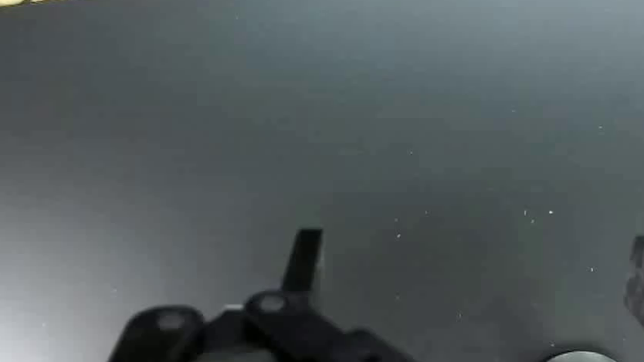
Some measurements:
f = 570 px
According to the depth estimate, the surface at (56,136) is 466 mm from the camera.
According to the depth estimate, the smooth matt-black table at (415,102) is 429 mm from the camera.
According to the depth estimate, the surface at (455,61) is 421 mm from the camera.
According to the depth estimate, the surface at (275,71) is 437 mm from the camera.
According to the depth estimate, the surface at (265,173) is 452 mm from the camera.
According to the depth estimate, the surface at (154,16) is 441 mm from the camera.
